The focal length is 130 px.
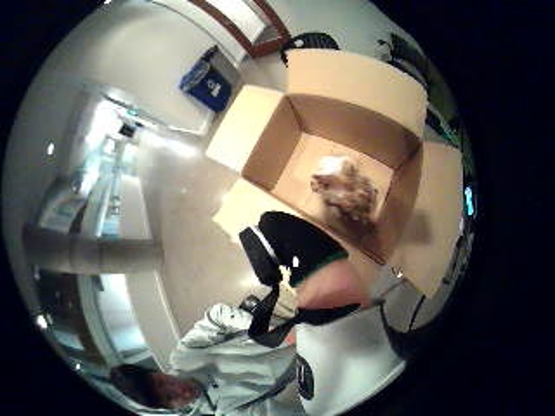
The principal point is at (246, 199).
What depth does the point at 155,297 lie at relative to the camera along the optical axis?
1.80 metres

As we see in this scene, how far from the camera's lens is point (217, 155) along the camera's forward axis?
0.957 ft

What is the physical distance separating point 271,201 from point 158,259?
2.89 meters

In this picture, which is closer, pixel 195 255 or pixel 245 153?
pixel 245 153

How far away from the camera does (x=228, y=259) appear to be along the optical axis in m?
1.43

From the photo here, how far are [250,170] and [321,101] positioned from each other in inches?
8.26

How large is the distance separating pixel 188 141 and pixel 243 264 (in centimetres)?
222.5

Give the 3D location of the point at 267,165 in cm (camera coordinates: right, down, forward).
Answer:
(5.3, -8.1, 31.9)

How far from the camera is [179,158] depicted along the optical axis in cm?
227.4

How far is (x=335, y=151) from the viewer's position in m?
0.31

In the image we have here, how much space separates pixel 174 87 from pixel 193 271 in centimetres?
269.9

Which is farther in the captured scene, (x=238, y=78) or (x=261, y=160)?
(x=238, y=78)

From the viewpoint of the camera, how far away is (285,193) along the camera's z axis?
0.37 m

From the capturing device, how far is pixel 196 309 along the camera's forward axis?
1.55 meters

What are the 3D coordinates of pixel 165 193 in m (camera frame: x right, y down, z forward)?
(-1.529, -0.106, 2.319)

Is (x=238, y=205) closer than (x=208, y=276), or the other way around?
(x=238, y=205)

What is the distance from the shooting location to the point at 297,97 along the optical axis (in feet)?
0.77

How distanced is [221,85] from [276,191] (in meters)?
2.23

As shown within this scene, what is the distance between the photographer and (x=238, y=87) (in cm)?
183.4

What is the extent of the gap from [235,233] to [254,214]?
51mm

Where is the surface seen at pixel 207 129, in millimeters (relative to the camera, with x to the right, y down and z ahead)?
(-641, -1154, 2018)
